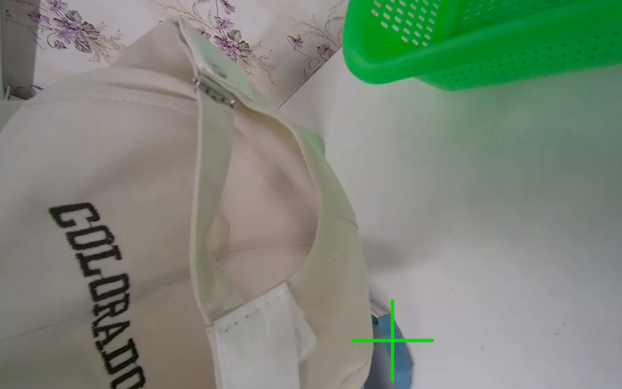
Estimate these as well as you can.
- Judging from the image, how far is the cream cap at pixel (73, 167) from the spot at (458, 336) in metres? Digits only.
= 0.264
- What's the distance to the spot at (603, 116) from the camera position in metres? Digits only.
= 0.217
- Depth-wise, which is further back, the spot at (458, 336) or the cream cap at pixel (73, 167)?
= spot at (458, 336)
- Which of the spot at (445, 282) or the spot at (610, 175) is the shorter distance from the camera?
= spot at (610, 175)
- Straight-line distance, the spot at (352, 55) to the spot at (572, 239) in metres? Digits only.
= 0.206
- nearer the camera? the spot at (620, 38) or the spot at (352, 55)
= spot at (620, 38)
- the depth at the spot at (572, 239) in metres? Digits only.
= 0.208
